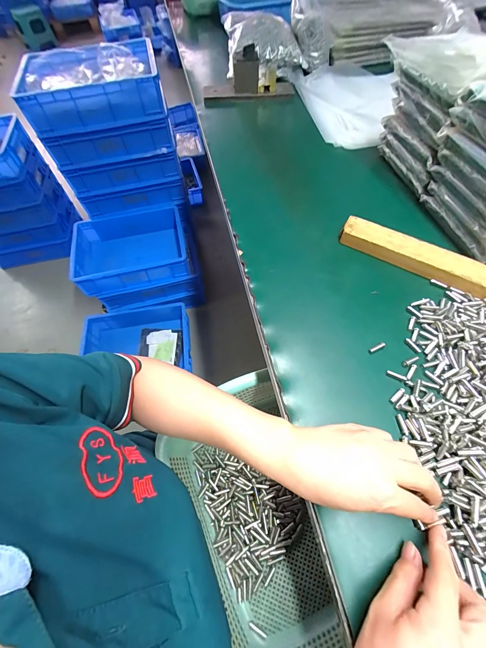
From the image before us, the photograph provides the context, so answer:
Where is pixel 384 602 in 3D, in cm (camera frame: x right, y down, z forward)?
(10.4, 20.6, 20.7)

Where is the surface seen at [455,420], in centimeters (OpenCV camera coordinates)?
(21.9, 9.9, 28.8)

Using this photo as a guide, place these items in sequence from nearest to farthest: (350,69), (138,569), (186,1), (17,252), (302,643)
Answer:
1. (138,569)
2. (302,643)
3. (350,69)
4. (186,1)
5. (17,252)

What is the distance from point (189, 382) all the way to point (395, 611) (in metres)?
0.242

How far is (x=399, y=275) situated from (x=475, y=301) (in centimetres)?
9.5

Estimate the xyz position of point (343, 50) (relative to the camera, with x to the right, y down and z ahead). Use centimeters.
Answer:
(24.1, -65.3, 66.9)

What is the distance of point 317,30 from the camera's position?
608 mm

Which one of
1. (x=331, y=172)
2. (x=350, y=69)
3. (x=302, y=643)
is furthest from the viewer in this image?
(x=350, y=69)

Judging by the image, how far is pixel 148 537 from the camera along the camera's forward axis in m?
0.189

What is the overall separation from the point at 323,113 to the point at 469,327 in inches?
19.51

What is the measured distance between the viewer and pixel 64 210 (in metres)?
1.362

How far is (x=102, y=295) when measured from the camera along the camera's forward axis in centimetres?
105.0

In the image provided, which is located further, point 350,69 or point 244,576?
point 350,69

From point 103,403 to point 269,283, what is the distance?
0.250 meters

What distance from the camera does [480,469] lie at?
26.2 centimetres

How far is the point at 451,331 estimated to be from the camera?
0.336 m

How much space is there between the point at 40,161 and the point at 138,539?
153.9cm

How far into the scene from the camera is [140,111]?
0.846m

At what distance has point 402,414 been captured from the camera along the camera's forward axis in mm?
299

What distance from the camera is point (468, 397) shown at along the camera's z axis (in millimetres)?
299

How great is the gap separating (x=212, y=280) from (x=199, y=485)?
104.0 cm

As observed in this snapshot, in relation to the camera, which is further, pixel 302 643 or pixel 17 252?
pixel 17 252

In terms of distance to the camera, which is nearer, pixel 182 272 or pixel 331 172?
pixel 331 172
